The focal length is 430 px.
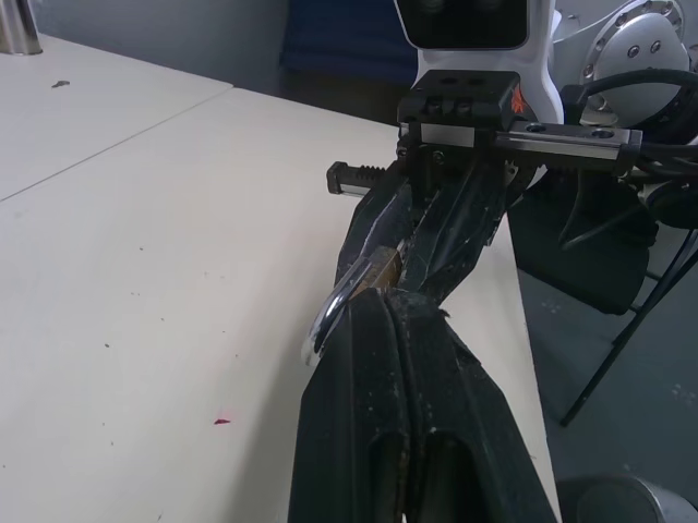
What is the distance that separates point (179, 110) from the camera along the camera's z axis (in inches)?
18.88

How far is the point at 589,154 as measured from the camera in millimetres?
128

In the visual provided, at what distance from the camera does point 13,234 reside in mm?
264

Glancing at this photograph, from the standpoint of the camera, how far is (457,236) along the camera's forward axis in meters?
0.117

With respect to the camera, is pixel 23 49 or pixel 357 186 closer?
pixel 357 186

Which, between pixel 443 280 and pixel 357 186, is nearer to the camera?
pixel 443 280

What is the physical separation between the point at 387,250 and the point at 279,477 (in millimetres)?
121

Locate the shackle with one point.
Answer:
(324, 319)

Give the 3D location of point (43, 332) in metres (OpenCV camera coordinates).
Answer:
(-0.154, 0.035, 0.212)

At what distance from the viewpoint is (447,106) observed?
136 mm

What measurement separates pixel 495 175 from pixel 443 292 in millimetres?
49

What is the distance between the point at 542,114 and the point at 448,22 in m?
0.049

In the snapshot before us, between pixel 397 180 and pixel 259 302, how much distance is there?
0.474 feet

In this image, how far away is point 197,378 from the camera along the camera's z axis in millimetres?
210

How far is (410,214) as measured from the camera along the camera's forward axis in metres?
0.130

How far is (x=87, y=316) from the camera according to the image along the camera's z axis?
225 mm

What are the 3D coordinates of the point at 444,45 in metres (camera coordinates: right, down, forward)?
(0.030, -0.070, 0.136)

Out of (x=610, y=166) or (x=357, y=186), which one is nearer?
(x=610, y=166)
